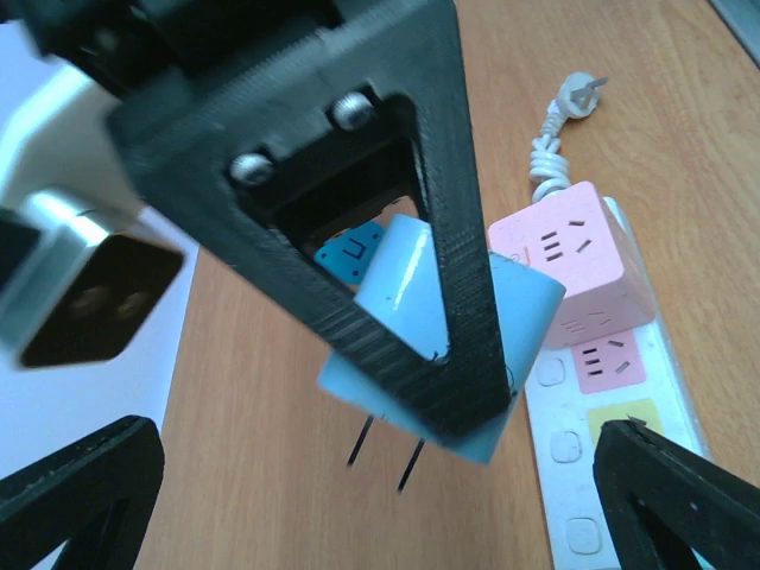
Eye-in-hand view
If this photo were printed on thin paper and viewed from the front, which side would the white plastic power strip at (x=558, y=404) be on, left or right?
Right.

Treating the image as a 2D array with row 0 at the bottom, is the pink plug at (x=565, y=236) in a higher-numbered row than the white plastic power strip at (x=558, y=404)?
Yes.

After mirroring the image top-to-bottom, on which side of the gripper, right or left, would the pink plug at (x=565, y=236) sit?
Right.

